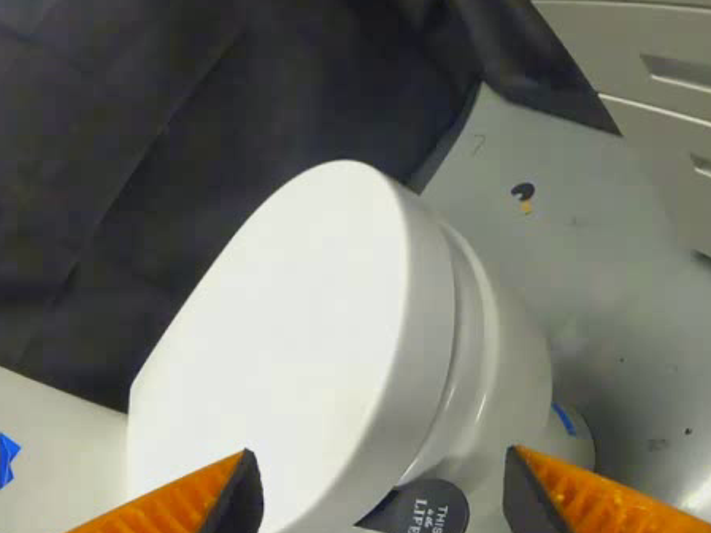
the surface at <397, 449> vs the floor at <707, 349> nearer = the surface at <397, 449>
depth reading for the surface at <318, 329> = 0.285m
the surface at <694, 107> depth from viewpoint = 0.296m
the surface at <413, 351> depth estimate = 0.231m
